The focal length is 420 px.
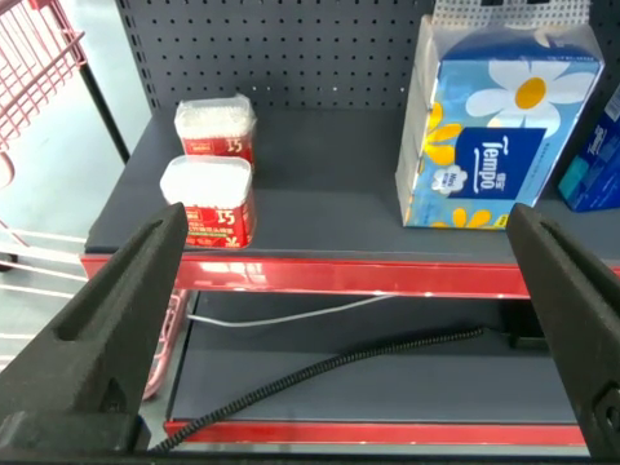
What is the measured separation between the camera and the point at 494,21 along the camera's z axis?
0.377 m

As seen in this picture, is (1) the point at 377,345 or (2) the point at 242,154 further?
(1) the point at 377,345

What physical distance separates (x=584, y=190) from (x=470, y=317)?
45.8 centimetres

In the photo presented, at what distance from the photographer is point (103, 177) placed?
1346mm

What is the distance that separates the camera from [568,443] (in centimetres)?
72.8

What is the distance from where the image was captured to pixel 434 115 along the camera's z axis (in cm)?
39.1

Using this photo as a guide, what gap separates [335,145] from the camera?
24.66 inches

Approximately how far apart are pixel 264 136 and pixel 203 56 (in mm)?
150

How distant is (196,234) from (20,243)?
3.057ft

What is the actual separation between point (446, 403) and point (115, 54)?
2.072 metres

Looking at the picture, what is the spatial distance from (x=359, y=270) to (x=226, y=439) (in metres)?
0.493

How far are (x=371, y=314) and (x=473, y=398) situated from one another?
250 millimetres

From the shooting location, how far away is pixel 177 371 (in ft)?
2.758

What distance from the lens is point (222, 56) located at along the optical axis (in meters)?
0.636

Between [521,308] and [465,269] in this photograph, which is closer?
[465,269]

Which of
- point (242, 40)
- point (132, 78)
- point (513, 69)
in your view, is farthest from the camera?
point (132, 78)

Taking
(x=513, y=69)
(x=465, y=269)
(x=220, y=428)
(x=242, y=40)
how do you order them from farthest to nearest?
(x=220, y=428) > (x=242, y=40) > (x=465, y=269) > (x=513, y=69)

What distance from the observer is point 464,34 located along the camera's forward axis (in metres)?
0.373

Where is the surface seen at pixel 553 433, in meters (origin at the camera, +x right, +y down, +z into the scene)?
(0.412, 0.340, 0.719)

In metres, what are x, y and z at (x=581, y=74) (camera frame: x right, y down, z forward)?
(0.232, -0.135, 0.362)

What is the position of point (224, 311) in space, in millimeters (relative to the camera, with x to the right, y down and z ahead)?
(-184, 171, 920)

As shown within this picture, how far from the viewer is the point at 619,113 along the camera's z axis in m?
0.450

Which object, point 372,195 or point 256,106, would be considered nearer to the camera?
point 372,195
